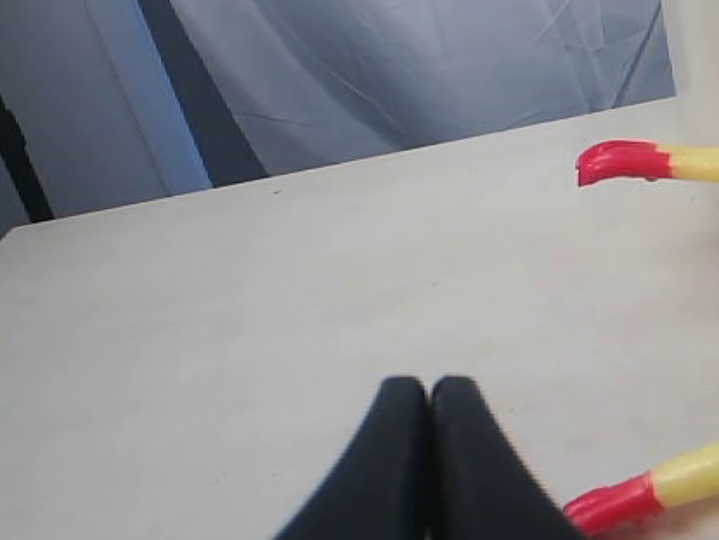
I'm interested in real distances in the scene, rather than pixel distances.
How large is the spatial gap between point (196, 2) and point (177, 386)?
0.554m

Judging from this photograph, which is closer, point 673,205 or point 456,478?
point 456,478

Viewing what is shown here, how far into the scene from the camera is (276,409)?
0.463 m

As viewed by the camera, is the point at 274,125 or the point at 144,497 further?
the point at 274,125

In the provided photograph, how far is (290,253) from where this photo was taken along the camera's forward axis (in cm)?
60.7

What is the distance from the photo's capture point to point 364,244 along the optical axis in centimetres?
58.8

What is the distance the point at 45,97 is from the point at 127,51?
13.8 cm

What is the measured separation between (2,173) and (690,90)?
705mm

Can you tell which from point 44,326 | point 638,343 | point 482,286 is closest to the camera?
point 638,343

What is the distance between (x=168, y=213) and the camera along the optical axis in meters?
0.722

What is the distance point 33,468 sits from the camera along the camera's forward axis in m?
0.477

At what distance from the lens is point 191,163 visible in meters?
1.095

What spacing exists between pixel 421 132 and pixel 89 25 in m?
0.420

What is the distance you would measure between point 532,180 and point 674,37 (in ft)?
0.502

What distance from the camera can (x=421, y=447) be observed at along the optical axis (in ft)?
0.316

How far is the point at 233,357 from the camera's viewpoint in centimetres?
51.5

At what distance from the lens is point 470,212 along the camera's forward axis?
589mm

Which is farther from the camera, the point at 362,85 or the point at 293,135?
the point at 293,135

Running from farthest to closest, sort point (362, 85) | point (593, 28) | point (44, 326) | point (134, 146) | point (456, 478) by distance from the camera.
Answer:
point (134, 146), point (362, 85), point (593, 28), point (44, 326), point (456, 478)

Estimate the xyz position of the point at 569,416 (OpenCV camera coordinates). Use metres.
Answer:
(0.098, 0.068, 0.400)

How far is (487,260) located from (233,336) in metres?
0.164

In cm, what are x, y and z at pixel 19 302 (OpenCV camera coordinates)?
(-24.7, 2.2, 65.3)

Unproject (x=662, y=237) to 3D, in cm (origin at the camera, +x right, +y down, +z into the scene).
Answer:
(18.2, -1.9, 50.1)
